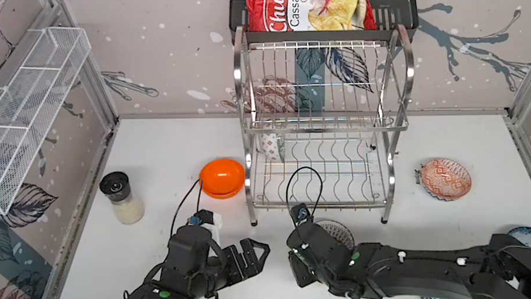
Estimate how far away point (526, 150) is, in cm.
122.0
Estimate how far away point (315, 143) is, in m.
1.115
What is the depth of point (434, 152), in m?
1.165
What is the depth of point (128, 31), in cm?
109.2
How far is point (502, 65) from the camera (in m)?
1.187
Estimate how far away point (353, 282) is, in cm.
65.7
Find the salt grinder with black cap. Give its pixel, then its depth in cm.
(116, 188), 94.2 cm
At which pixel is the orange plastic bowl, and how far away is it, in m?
(222, 178), 1.057 m
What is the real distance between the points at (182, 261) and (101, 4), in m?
0.710
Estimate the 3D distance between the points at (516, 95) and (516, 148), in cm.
16.6
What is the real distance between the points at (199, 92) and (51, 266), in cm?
58.1
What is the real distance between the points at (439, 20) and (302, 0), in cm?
38.4
